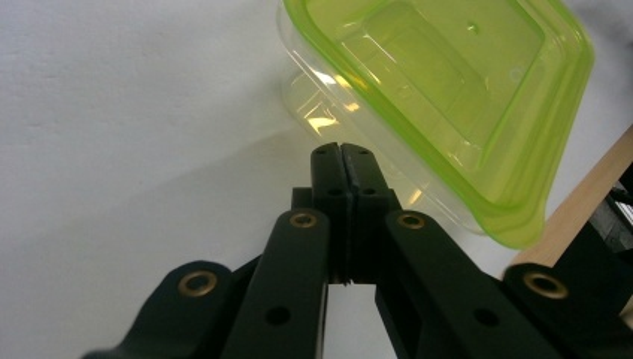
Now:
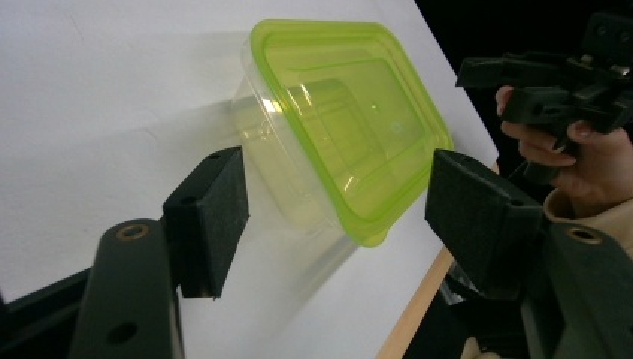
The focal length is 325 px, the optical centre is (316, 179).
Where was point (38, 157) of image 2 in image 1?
[259, 22]
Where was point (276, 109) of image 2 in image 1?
moved
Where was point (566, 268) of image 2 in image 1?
on the gripper
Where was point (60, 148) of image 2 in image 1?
[271, 18]
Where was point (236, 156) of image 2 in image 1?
on the gripper
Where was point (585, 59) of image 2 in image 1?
out of view
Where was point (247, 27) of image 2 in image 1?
out of view
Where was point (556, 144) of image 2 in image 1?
out of view
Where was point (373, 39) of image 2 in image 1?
out of view
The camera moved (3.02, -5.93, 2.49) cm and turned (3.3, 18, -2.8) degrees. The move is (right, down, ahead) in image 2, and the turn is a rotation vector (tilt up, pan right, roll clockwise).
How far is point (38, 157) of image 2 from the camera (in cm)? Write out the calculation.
Same point in image 1: (259, 22)
Lens distortion: small
With the camera's turn undone = (259, 22) rotated by (-3.3, -18, 2.8) degrees = (155, 24)
Parallax in y = 24 − 157 = -133 px
Pixels from centre = 24 − 179 = -155 px
Depth = (focal length × move down − pixels from centre × move ahead) / parallax = (325 × (-5.93) − (-155) × 2.49) / (-133) = (-1927.25 − (-385.95)) / (-133) = -1541.3 / (-133) = 11.6 cm
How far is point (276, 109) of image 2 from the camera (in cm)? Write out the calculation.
Same point in image 1: it moved, so can't triangulate
Estimated depth ≈ 13.2 cm
